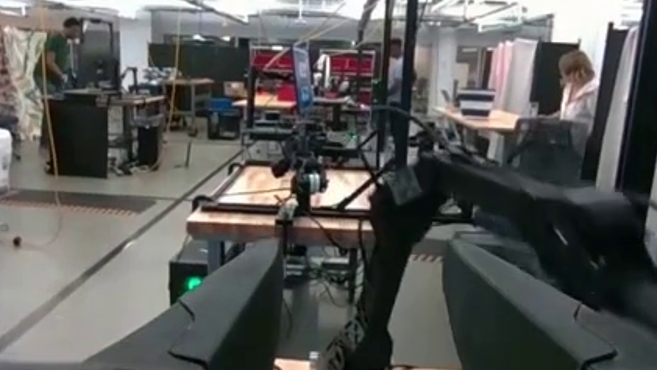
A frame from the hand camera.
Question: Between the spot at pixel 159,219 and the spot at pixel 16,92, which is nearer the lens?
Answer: spot at pixel 159,219

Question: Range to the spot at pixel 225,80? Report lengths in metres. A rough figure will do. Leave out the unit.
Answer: 6.0

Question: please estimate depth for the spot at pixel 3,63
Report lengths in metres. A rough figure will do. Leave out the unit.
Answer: 5.2

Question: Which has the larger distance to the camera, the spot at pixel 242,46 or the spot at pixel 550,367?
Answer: spot at pixel 242,46

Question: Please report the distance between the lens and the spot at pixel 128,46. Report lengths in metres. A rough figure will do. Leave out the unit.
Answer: 5.7

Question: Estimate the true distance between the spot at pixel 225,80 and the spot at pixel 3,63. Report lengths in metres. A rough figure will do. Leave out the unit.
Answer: 2.3

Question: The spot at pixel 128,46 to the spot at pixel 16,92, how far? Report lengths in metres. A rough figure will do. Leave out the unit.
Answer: 1.3

